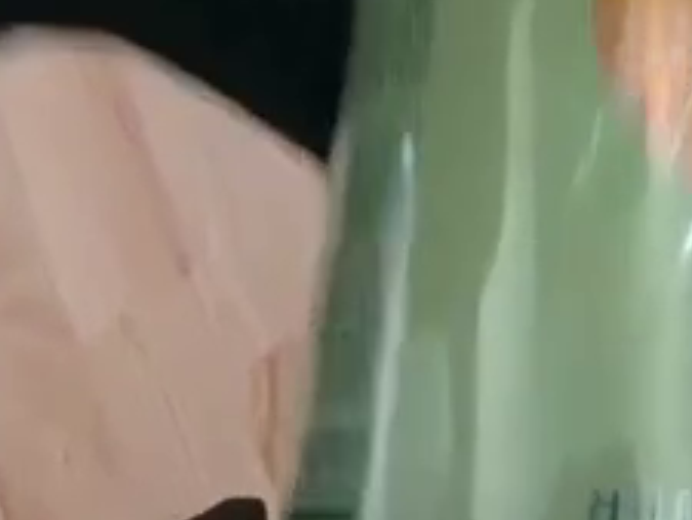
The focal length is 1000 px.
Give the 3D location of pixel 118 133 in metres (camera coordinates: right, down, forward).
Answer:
(-0.064, -0.035, 0.304)

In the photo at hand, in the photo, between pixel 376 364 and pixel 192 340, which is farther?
pixel 192 340

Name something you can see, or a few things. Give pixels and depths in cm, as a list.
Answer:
- can (573,416): 8.1 cm

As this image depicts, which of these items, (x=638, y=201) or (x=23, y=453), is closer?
(x=638, y=201)

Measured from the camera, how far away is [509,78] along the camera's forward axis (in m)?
0.091

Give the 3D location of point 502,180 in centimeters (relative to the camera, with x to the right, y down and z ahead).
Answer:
(1.4, -0.7, 8.8)

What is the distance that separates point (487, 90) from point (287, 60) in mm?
59

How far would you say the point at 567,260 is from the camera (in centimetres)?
8.5

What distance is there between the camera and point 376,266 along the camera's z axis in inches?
3.66

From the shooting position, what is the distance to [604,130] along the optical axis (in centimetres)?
8.8

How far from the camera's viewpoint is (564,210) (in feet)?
0.283

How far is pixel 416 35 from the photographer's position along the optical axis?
9.8 centimetres

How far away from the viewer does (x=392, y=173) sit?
95mm

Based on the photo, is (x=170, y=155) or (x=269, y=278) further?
(x=170, y=155)

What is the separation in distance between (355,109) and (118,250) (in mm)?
202

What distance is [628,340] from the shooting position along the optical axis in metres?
0.082

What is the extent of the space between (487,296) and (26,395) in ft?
0.804
